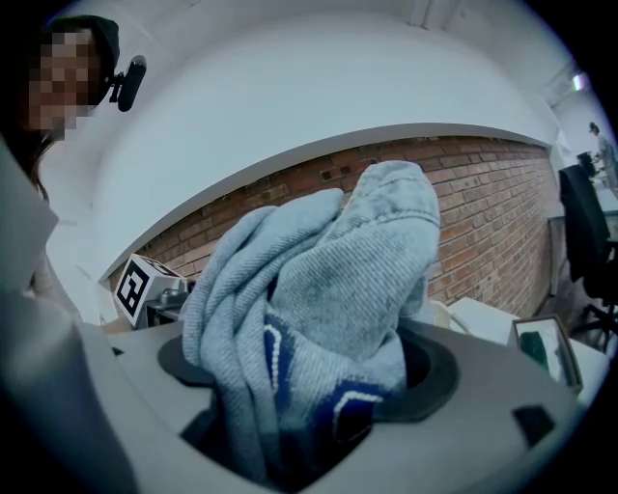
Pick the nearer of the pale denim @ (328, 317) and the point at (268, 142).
pale denim @ (328, 317)
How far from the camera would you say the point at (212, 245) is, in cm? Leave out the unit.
56.0
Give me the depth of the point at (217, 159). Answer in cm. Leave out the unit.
40.8
